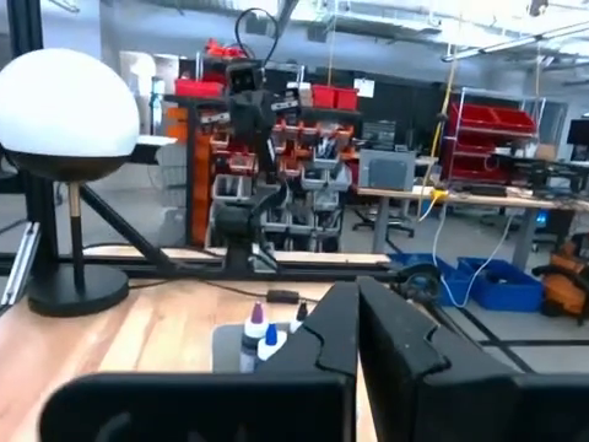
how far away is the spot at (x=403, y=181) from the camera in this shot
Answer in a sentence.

Seen from the camera, the spot at (x=403, y=181) lies at a depth of 2.35 m.

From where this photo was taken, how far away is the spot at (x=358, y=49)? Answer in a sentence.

In camera coordinates, the spot at (x=358, y=49) has a depth of 4.52 m.

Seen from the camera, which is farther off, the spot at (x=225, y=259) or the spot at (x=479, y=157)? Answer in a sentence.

For the spot at (x=225, y=259) versus the spot at (x=479, y=157), the deeper object is the spot at (x=479, y=157).

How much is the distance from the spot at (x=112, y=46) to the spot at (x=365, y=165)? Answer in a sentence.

The vector from the spot at (x=112, y=46) to the spot at (x=365, y=165) has a length of 3.68 m.

